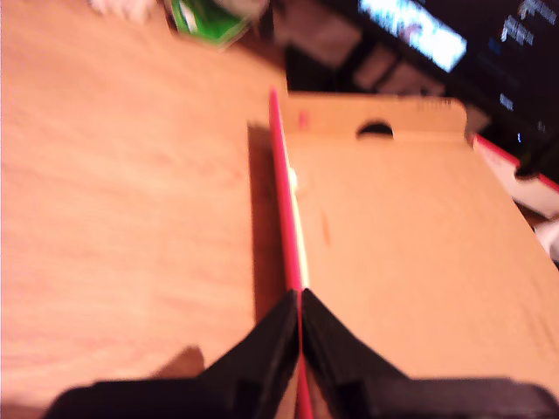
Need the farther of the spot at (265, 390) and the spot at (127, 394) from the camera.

the spot at (265, 390)

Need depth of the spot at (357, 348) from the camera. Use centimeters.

approximately 9.0 cm

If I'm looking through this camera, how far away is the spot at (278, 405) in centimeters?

approximately 8.9 cm

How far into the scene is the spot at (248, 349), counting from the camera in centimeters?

approximately 9.1 cm

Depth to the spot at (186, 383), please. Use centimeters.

approximately 5.8 cm

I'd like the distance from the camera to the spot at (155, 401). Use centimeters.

approximately 5.5 cm

